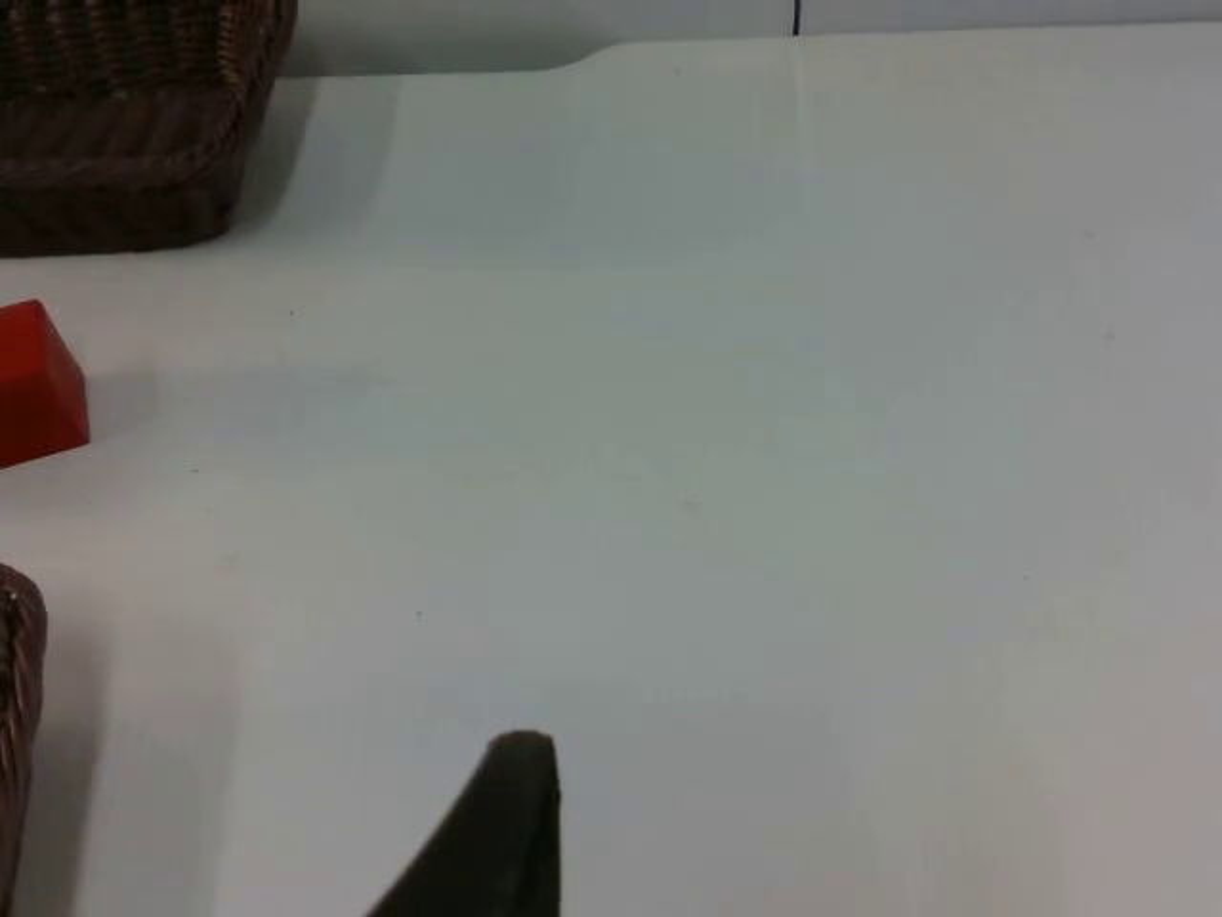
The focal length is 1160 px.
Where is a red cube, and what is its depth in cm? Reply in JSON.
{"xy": [44, 409], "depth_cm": 51.3}
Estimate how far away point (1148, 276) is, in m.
0.572
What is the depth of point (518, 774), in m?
0.104
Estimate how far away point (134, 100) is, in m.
0.693
